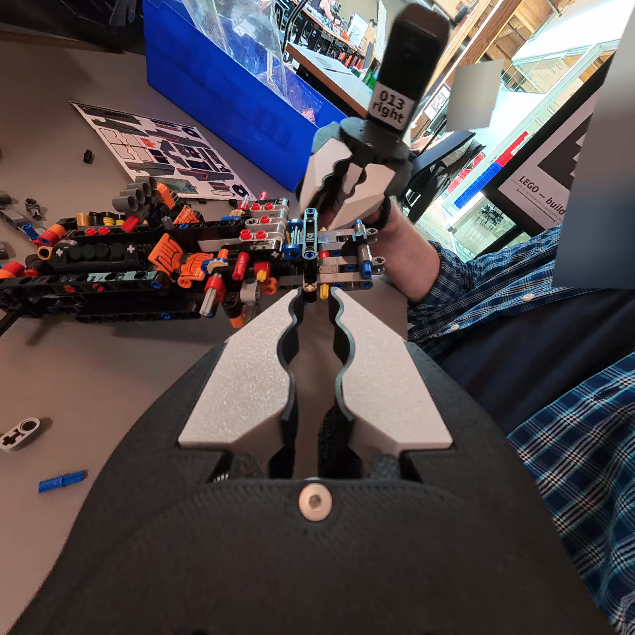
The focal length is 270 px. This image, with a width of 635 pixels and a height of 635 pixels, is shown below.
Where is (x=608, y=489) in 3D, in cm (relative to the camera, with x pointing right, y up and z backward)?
(18.8, -11.2, -17.3)

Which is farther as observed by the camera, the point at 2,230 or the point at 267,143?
the point at 267,143

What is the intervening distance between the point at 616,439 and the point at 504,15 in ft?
13.656

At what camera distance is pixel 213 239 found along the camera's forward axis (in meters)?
0.150

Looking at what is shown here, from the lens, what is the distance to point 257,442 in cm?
6.6

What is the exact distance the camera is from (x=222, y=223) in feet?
0.484

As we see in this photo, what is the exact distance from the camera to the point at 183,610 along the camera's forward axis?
0.038m

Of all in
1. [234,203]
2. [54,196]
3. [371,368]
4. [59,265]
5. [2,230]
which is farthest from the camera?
[234,203]

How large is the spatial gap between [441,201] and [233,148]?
17.479 feet

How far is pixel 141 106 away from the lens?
357mm

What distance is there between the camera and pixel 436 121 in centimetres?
211.5

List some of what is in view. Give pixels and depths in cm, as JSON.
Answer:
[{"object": "blue pin", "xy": [62, 477], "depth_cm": 12.9}, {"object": "sticker sheet", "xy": [161, 154], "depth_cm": 31.3}, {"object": "grey connector", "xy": [20, 431], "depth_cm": 12.9}]

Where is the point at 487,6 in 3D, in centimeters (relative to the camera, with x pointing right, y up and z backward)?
(250.4, 458.6, -392.8)

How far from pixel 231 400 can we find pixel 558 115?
0.757 metres

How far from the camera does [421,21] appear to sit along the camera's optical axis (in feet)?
0.635

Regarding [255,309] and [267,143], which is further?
[267,143]

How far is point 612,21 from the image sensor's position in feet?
9.893

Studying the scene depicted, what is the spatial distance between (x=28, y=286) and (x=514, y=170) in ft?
2.519
